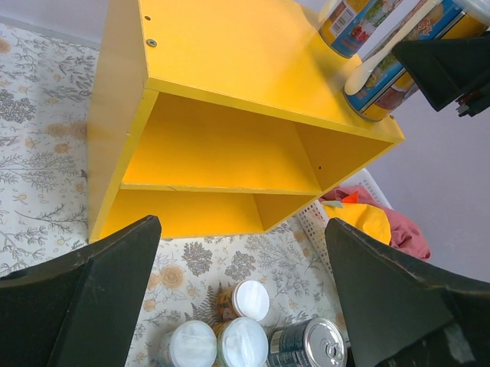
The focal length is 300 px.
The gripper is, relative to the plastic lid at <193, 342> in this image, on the right.
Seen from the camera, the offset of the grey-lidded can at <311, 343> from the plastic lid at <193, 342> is 6.8 in to the right, 1.1 in down and 1.9 in forward.
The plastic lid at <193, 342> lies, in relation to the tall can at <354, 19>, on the left side of it in the image.
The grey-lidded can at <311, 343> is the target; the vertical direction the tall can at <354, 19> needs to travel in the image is down.
